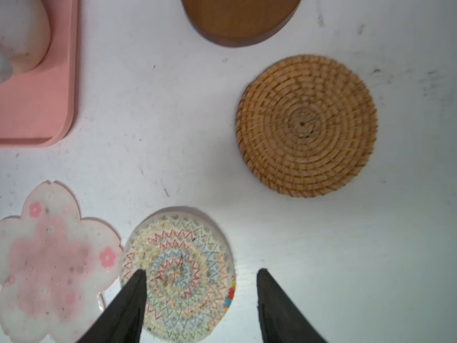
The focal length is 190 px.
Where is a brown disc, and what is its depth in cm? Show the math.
Pixel: (234, 23)
Edges: (191, 23), (286, 23)
Span in the image = 286 − 191 = 95 px
Physical span ≈ 7.9 cm
Distance = focal length × physical span ÷ span in the image = 190 × 7.9 ÷ 95 = 15.8 cm
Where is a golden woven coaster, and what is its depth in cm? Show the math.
Pixel: (306, 125)
Edges: (261, 73), (351, 178)
Span in the image = √((351 − 261)² + (178 − 73)²) = 138 px
Physical span ≈ 10.6 cm
Distance = focal length × physical span ÷ span in the image = 190 × 10.6 ÷ 138 = 14.6 cm
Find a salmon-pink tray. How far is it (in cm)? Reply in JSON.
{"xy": [20, 112], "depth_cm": 20.1}
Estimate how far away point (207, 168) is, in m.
0.172
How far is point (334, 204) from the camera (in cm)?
15.5
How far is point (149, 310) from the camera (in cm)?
17.5
